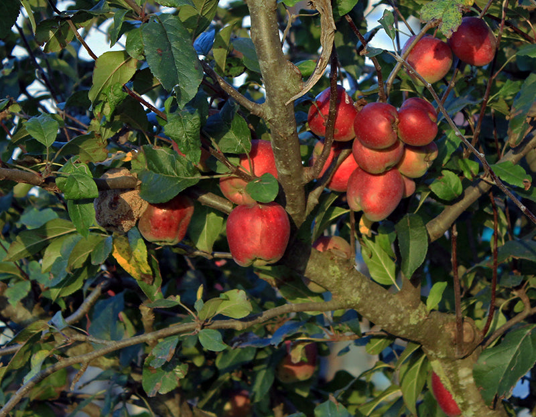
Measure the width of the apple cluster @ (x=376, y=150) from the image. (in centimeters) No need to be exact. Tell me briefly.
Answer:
It's about 15 centimetres across.
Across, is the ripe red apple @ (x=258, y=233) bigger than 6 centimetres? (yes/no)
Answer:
Yes
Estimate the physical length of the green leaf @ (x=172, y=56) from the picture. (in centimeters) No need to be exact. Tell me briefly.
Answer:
Approximately 9 centimetres.
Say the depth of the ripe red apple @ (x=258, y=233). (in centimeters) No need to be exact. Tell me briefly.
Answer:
Estimated at 86 centimetres.
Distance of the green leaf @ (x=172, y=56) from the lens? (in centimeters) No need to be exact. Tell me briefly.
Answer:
About 77 centimetres from the camera.
